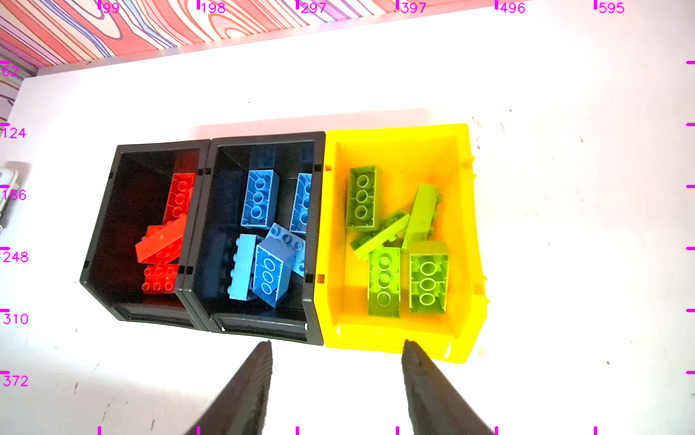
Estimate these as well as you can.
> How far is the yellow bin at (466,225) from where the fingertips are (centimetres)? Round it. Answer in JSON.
{"result_cm": 14}
